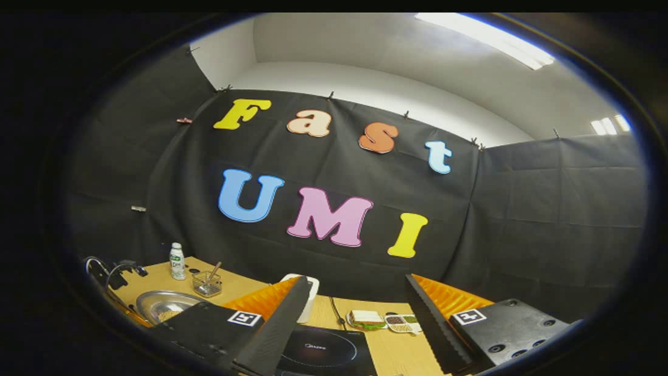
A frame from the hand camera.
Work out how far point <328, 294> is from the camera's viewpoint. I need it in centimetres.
78.0
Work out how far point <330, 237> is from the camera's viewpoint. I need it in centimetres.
83.7
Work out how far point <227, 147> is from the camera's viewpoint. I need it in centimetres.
87.7
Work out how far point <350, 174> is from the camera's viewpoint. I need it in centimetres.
89.7
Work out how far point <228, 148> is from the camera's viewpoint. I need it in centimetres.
87.8
